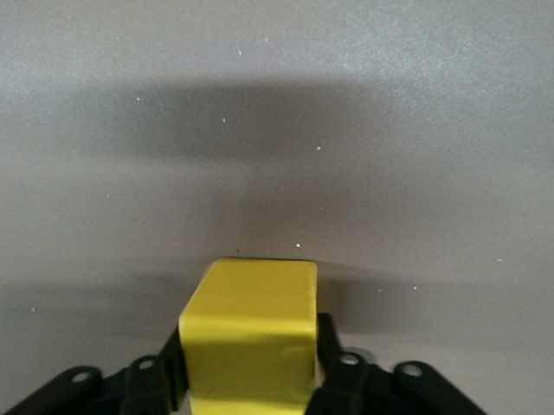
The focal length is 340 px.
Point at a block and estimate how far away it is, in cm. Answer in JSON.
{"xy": [247, 322], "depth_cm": 12.2}
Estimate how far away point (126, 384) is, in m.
0.10
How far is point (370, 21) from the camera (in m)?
0.13
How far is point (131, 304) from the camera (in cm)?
18.6
